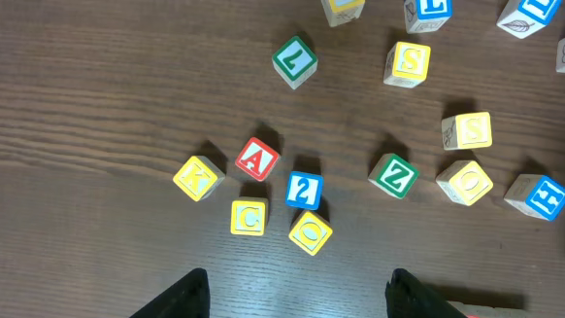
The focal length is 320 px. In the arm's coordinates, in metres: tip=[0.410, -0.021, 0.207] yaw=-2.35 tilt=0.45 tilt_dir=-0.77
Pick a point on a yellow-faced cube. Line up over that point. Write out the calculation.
Yellow-faced cube: pixel (311, 231)
Where the gripper would land: (294, 208)
Gap right in the image ≈ 0.015 m
Gap up in the image ≈ -0.017 m
Image right, in the arm's axes = (cos(yaw), sin(yaw)) = (cos(-2.35), sin(-2.35)) = (-0.703, -0.711)
Image up, in the arm's axes = (-sin(yaw), cos(yaw)) = (0.711, -0.703)
Move = gap right × image right + gap up × image up = 0.015 × (-0.703, -0.711) + (-0.017) × (0.711, -0.703) = (-0.023, 0.001) m
Target = tip + move = (0.410, -0.021) + (-0.023, 0.001) = (0.387, -0.020) m
Length of the move = √((-0.023)² + 0.001²) = 0.023 m
Lined up before the move (within 0.02 m)? 0.023 ≥ 0.02, so no
